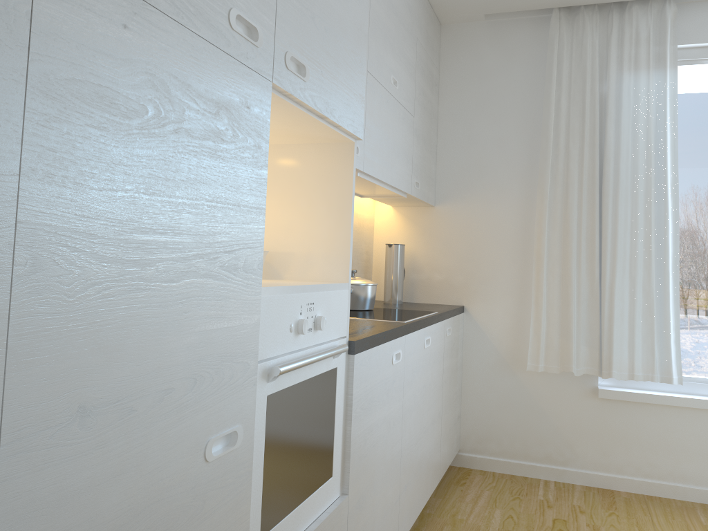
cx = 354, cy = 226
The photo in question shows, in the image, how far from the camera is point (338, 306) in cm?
173

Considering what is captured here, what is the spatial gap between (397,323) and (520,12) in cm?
228

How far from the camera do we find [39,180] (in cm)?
72

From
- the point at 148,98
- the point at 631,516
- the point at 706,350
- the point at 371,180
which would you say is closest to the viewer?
the point at 148,98

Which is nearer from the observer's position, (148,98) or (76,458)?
(76,458)

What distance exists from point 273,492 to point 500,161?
2.73 metres

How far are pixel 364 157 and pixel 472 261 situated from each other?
1.47 meters

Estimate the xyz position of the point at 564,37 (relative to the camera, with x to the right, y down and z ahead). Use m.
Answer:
(1.22, -1.10, 3.55)

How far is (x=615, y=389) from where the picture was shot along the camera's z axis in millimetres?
3368

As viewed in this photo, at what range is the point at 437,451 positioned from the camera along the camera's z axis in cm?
301

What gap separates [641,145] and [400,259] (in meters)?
1.48

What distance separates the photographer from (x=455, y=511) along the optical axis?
9.71ft

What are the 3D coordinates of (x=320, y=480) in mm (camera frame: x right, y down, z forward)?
(-89, 677, 1630)

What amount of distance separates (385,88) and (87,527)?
2245mm

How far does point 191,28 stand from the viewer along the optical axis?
1005 millimetres

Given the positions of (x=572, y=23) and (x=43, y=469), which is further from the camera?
(x=572, y=23)

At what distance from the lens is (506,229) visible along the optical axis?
143 inches

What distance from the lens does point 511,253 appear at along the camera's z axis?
362cm

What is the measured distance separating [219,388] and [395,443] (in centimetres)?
133

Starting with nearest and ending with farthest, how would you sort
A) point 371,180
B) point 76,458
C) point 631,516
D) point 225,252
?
1. point 76,458
2. point 225,252
3. point 371,180
4. point 631,516

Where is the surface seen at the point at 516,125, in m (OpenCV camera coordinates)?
(0.97, -0.61, 3.67)

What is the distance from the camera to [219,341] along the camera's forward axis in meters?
1.11

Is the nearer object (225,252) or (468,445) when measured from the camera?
(225,252)
